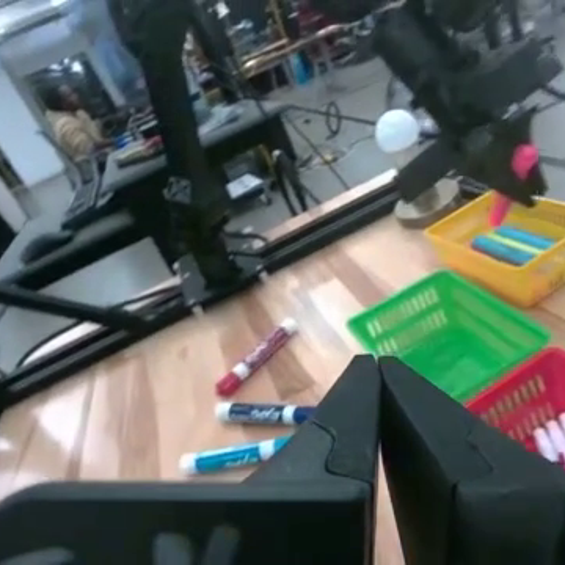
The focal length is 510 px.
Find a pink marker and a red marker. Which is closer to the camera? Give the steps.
Pink marker: at (524, 154), depth ~ 43.7 cm
Red marker: at (259, 355), depth ~ 55.9 cm
Comparison: 43.7 < 55.9
Answer: pink marker
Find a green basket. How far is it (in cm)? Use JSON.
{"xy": [444, 327], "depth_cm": 48.9}
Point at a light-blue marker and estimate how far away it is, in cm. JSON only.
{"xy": [207, 462], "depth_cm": 44.1}
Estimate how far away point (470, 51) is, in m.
0.414
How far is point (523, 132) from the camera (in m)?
0.436
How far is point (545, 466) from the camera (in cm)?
6.0
